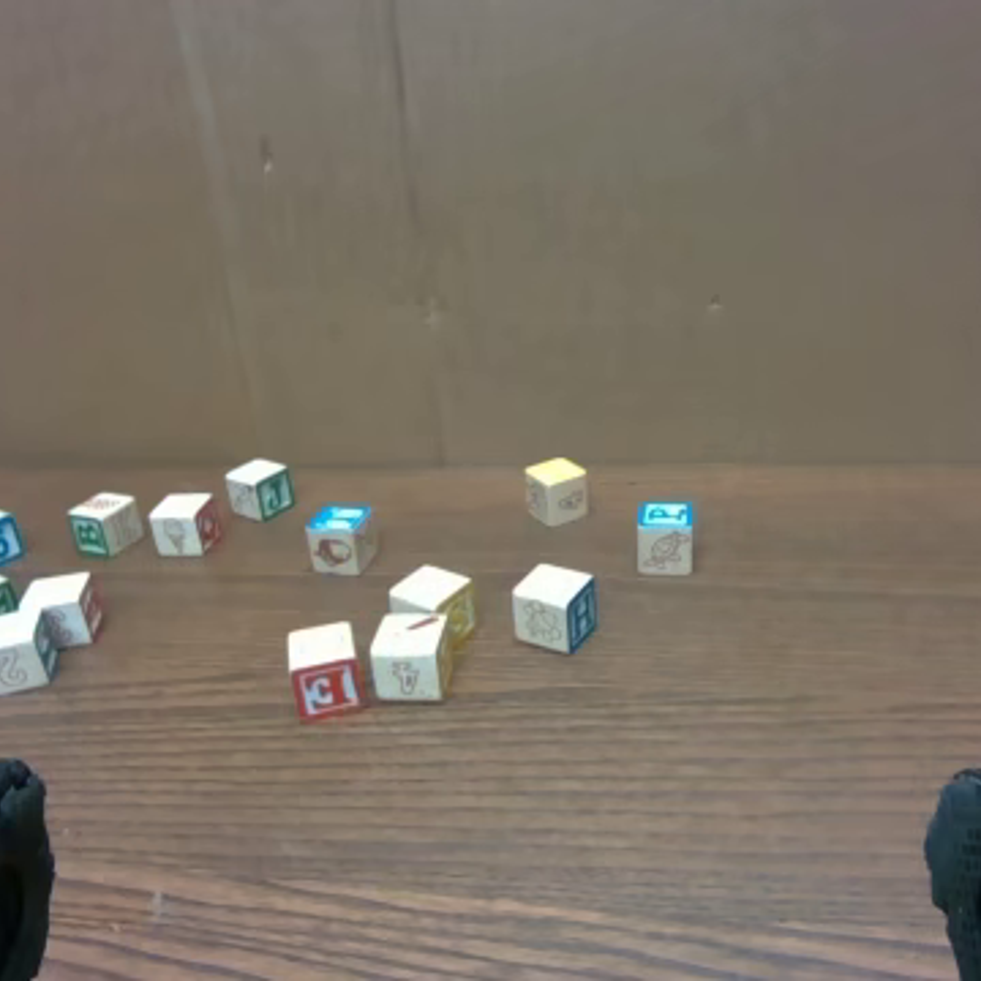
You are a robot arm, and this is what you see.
If the white cube at (12, 655) were shoved sideways into the pale wooden cube at (557, 589), which side of the white cube at (12, 655) would take the hit, right or left, as the camera sees it?
right
If the pale wooden cube at (557, 589) is dragged toward the white cube at (12, 655), which side of the pale wooden cube at (557, 589) trails, left or right?
right
